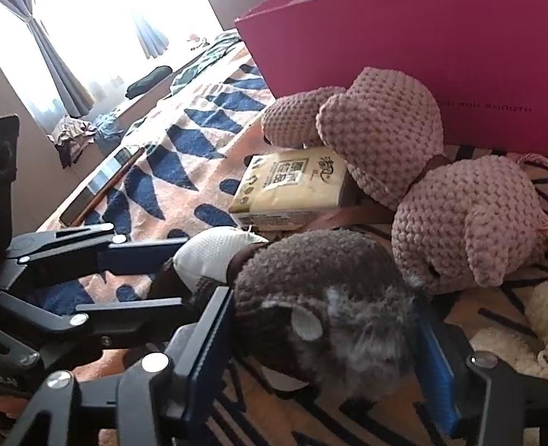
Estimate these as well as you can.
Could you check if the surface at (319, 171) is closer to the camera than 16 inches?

yes

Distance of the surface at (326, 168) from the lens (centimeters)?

The camera is 19.3 centimeters from the surface at (326, 168).

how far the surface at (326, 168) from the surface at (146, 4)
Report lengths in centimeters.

~257.1 centimeters

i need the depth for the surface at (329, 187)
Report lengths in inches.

Around 7.2 inches.

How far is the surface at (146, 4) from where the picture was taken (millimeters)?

Depth: 2009 millimeters.

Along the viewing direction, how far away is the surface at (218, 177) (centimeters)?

The depth is 28.5 centimeters.

